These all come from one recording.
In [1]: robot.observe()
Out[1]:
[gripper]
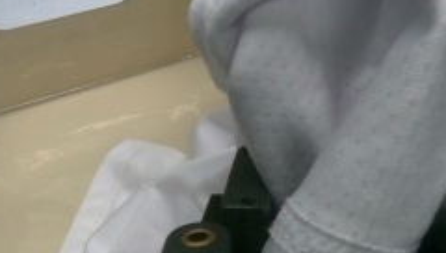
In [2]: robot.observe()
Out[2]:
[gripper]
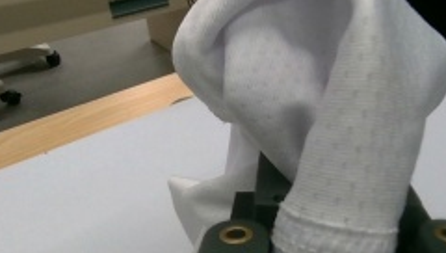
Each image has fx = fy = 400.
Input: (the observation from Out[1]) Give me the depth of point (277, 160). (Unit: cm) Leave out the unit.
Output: 8.7
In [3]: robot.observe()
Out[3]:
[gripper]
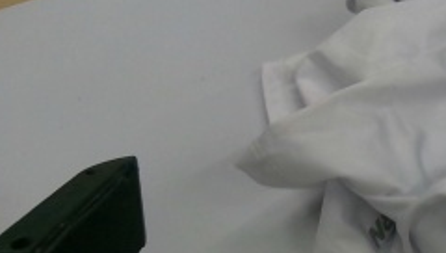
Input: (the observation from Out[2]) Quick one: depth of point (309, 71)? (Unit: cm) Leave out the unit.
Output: 8.5
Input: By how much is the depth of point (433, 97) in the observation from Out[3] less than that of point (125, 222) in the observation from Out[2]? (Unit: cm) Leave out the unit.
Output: 10.6
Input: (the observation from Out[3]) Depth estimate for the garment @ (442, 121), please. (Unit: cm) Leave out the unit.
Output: 18.0
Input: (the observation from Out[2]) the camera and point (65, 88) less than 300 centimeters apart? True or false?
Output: True
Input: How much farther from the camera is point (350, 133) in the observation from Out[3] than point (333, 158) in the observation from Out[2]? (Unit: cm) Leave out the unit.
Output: 9.7
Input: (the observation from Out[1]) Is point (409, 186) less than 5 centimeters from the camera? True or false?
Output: False
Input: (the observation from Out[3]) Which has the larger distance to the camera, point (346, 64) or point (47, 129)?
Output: point (47, 129)
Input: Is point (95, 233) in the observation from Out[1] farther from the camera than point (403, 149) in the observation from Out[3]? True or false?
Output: True
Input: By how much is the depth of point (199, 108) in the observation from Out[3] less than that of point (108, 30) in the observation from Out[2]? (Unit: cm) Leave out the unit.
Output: 208.3
